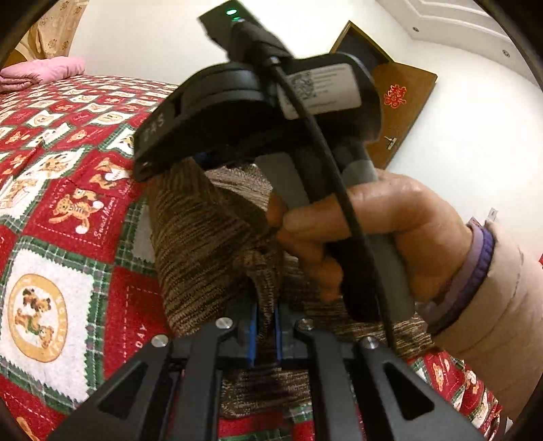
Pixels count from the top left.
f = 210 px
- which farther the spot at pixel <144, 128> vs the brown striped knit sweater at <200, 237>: brown striped knit sweater at <200, 237>
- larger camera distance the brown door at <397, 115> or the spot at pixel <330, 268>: brown door at <397, 115>
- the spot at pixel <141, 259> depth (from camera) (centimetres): 12.0
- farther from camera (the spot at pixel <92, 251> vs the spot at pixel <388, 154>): spot at pixel <388, 154>
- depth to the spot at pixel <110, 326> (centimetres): 7.9
